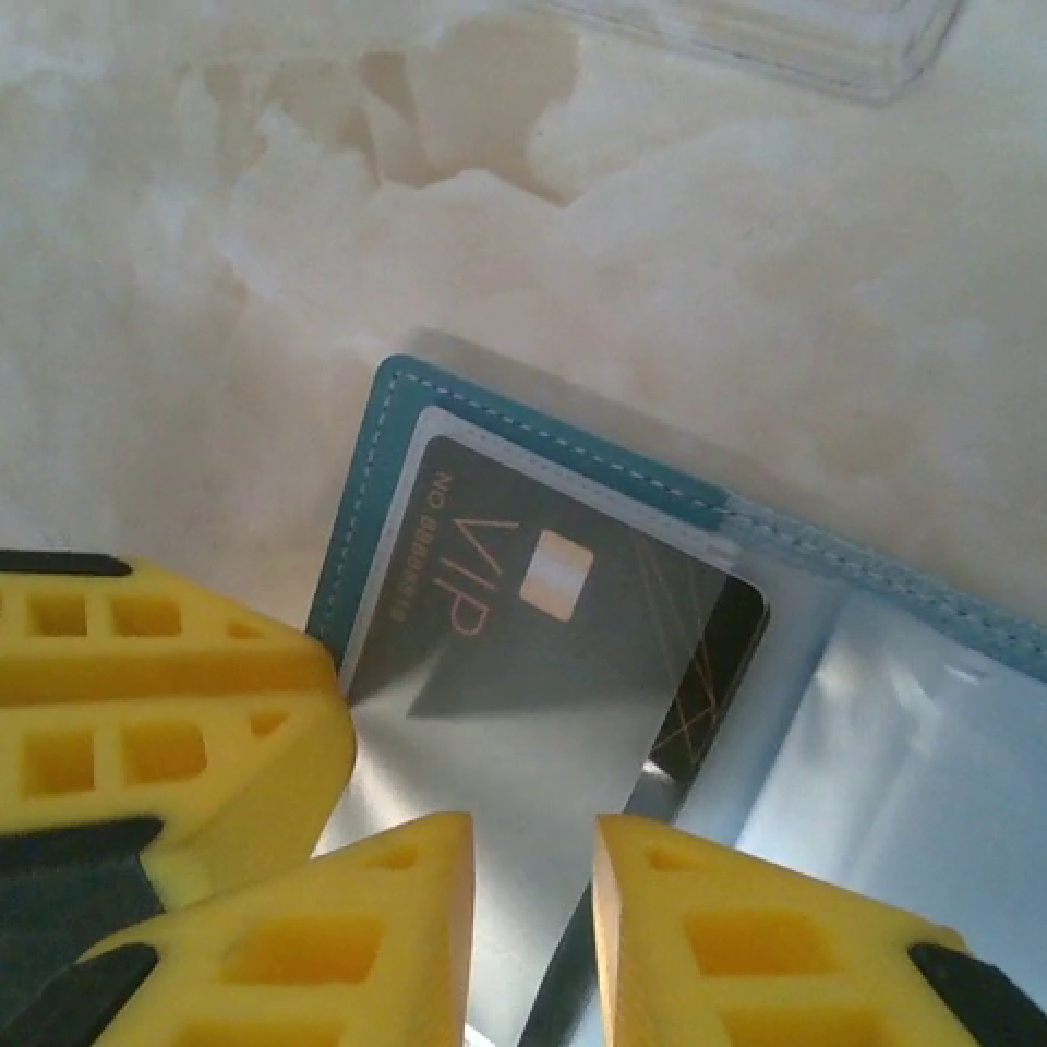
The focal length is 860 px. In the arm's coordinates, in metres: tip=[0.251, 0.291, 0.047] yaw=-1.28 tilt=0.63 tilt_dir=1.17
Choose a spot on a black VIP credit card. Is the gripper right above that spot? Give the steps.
Black VIP credit card: at (533, 600)
Going straight down, the gripper lands at: (638, 774)
Error right in the image ~ -0.017 m
Error up in the image ~ 0.024 m
Image right, in the arm's axes = (cos(yaw), sin(yaw)) = (cos(-1.28), sin(-1.28)) = (0.287, -0.958)
Image up, in the arm's axes = (-sin(yaw), cos(yaw)) = (0.958, 0.287)
Move = error right * image right + error up * image up = -0.017 * (0.287, -0.958) + 0.024 * (0.958, 0.287) = (0.018, 0.023) m
New position = tip + move = (0.251, 0.291) + (0.018, 0.023) = (0.269, 0.314) m
Length of the move = sqrt(0.018**2 + 0.023**2) = 0.029 m
Lined up (within 0.02 m)? 0.029 >= 0.02, so no
